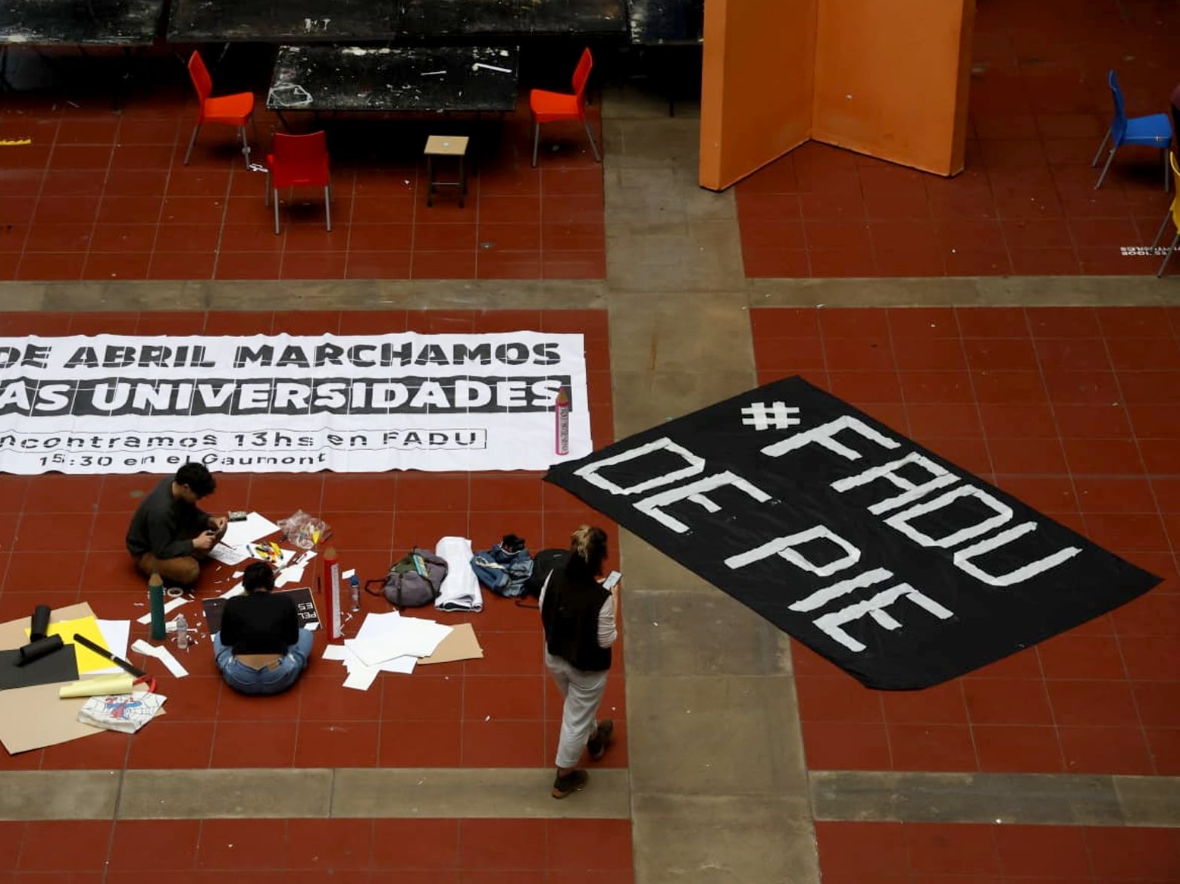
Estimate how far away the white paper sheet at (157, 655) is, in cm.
1357.8
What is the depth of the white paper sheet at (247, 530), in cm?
1449.2
